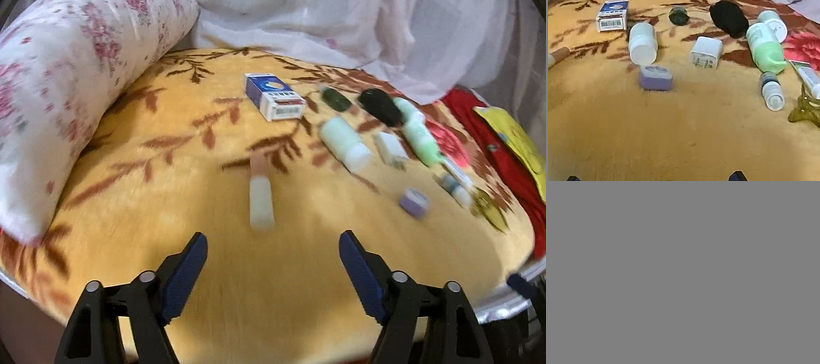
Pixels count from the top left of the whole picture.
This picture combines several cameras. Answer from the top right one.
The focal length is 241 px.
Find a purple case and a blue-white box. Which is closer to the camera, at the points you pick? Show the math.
Purple case: pixel (656, 78), depth: about 23.2 cm
Blue-white box: pixel (613, 16), depth: about 37.5 cm
Comparison: 23.2 < 37.5
Closer to the camera: purple case
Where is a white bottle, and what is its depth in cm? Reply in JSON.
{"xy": [643, 43], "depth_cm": 30.7}
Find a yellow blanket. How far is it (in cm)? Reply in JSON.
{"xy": [693, 151], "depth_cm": 17.6}
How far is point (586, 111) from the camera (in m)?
0.214
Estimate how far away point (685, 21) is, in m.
0.401
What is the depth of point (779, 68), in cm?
28.8
